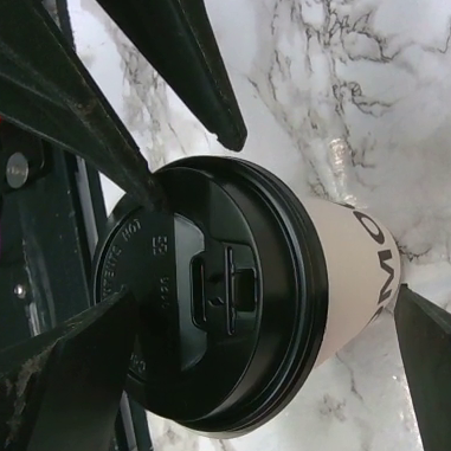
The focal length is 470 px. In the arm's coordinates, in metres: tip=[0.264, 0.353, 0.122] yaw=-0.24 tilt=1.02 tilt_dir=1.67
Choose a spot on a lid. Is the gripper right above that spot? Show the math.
Lid: at (224, 271)
Where the gripper would land: (264, 305)
Error right in the image ≈ -0.002 m
Error up in the image ≈ 0.011 m
Image right, in the arm's axes = (cos(yaw), sin(yaw)) = (cos(-0.24), sin(-0.24)) = (0.971, -0.238)
Image up, in the arm's axes = (-sin(yaw), cos(yaw)) = (0.238, 0.971)
Move = error right × image right + error up × image up = -0.002 × (0.971, -0.238) + 0.011 × (0.238, 0.971) = (0.001, 0.011) m
Target = tip + move = (0.264, 0.353) + (0.001, 0.011) = (0.265, 0.364) m
Distance to move = √(0.001² + 0.011²) = 0.011 m
Lined up (within 0.02 m)? 0.011 < 0.02, so yes
